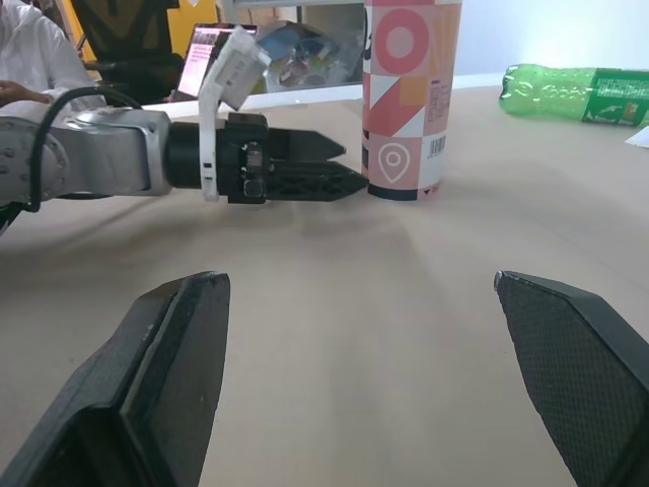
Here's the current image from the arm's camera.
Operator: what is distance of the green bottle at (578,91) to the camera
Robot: Around 49.2cm
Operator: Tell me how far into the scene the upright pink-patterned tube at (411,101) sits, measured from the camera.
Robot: Around 28.6cm
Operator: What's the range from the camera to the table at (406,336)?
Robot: Around 20.3cm
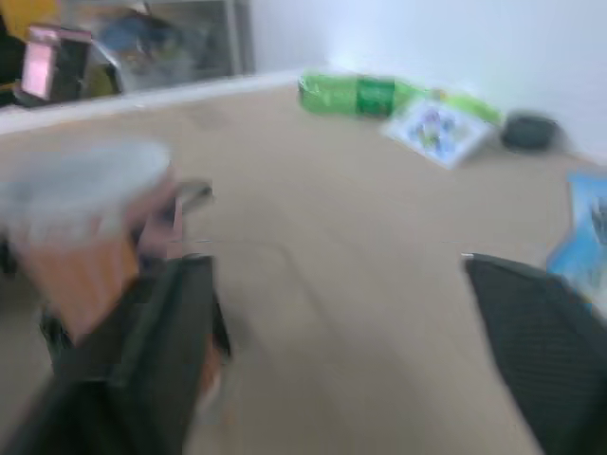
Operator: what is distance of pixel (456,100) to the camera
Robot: Around 59.7cm
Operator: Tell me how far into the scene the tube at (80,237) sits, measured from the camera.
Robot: Around 13.9cm
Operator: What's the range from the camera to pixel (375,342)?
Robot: Around 26.4cm
